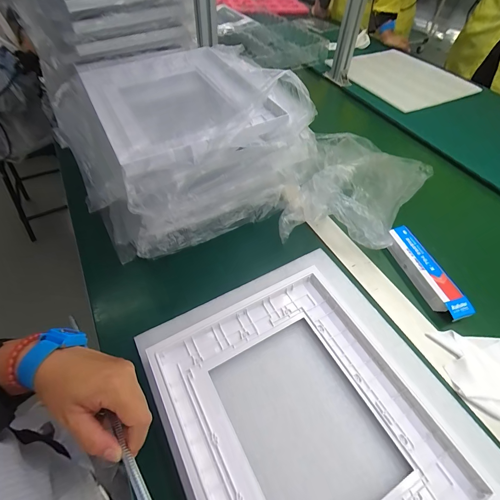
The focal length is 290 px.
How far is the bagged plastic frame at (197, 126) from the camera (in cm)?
48.4
